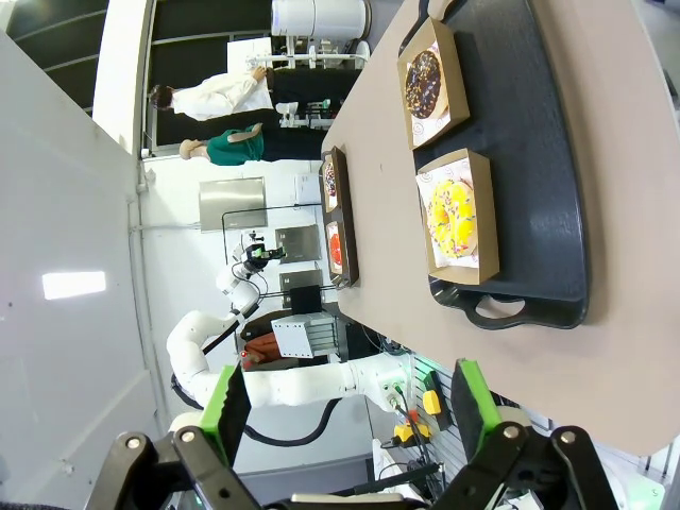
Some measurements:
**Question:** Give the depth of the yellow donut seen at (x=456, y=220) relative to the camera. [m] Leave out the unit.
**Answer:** 0.42

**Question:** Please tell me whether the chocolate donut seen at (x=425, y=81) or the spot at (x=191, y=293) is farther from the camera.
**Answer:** spot at (x=191, y=293)

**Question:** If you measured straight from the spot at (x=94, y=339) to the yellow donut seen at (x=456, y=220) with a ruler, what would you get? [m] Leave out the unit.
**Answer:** 3.09

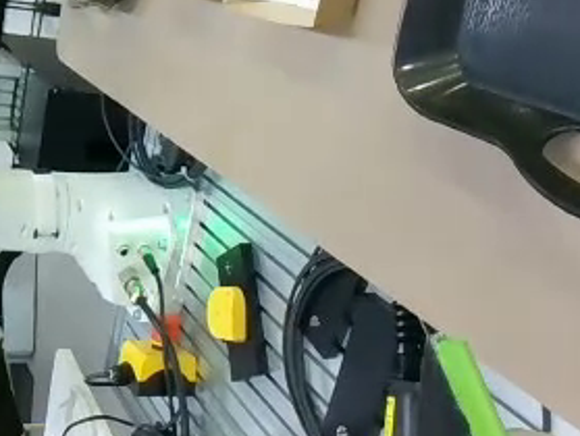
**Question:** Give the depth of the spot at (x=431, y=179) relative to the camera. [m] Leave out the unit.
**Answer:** 0.40

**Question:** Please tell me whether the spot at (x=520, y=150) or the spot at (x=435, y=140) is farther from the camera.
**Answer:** spot at (x=435, y=140)

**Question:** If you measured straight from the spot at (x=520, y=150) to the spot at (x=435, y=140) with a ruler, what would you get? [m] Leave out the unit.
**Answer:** 0.09

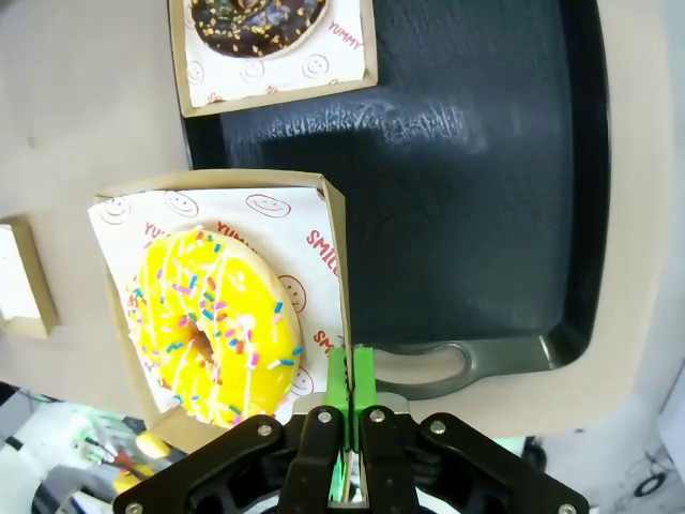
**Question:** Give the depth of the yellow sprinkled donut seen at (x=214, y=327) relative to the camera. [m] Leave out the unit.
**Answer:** 0.15

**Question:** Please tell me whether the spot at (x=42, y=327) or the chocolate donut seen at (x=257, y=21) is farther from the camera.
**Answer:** spot at (x=42, y=327)

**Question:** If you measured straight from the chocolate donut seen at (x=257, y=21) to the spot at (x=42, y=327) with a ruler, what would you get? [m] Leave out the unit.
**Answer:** 0.44

